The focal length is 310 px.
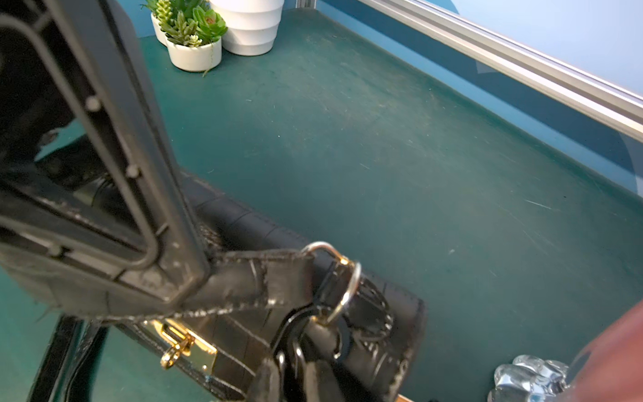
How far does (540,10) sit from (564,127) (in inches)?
5.68

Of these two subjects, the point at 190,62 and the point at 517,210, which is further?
the point at 190,62

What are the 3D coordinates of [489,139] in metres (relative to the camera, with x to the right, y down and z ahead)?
(0.234, -0.080, 0.479)

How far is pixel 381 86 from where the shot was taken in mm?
536

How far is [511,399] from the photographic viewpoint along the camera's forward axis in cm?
22.9

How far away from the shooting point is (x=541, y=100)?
474 millimetres

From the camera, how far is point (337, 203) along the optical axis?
340 millimetres

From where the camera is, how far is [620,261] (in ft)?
1.168

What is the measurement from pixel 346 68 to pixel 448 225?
335mm

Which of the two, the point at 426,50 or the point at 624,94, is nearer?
the point at 624,94

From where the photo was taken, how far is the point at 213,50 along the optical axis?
1.525 feet

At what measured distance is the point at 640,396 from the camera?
151 mm

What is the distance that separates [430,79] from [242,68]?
0.326 m

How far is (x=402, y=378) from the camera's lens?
0.115 meters

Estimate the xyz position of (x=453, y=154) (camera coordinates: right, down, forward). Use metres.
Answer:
(0.171, -0.056, 0.440)

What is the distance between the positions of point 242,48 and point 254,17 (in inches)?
2.14

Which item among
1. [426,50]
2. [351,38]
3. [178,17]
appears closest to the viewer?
[178,17]
